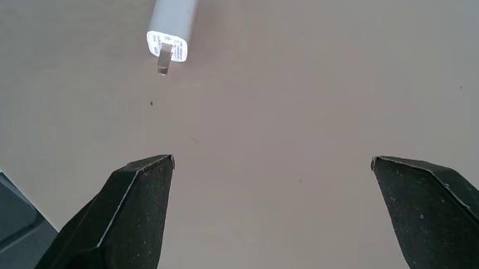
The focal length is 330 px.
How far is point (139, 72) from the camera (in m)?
0.21
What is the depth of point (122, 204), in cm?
6.7
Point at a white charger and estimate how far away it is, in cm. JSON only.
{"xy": [177, 0], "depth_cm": 20.1}
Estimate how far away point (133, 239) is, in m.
0.07
